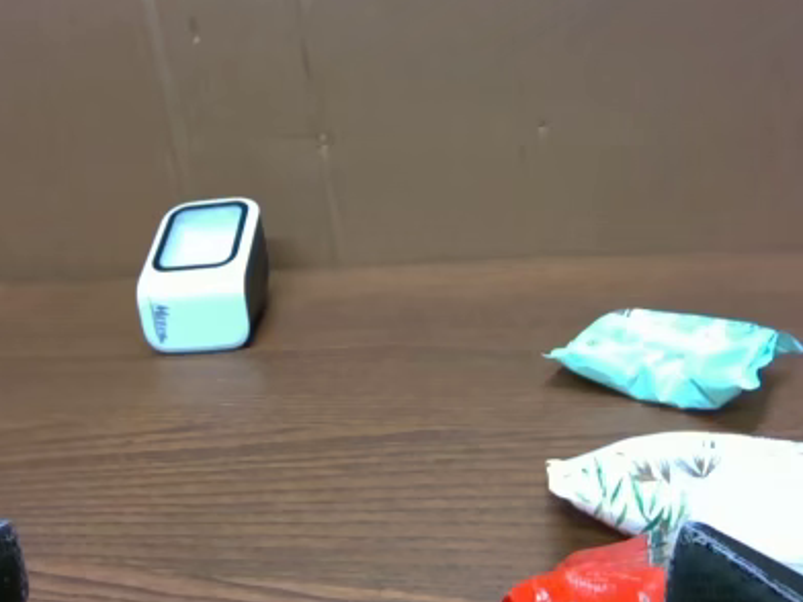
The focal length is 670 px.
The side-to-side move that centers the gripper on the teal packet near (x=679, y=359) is 19.9 cm right.
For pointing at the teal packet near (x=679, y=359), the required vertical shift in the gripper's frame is down.
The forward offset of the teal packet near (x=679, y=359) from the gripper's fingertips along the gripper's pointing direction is 27.8 cm.
